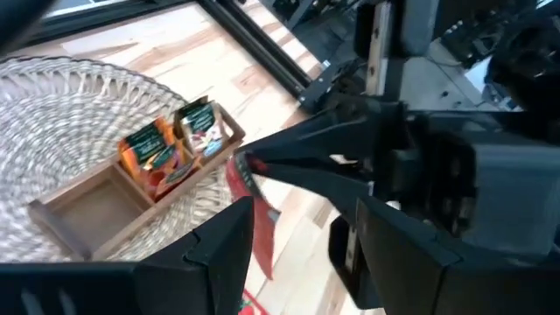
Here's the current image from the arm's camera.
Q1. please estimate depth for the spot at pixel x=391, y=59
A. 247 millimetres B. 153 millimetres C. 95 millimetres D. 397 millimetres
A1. B

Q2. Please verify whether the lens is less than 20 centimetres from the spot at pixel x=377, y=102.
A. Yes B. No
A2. A

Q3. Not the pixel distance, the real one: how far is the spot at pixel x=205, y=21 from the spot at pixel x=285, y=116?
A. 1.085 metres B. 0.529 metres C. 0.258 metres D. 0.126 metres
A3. C

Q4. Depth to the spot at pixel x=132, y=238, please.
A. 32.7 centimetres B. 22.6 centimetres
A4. A

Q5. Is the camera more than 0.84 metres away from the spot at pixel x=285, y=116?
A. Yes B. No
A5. B

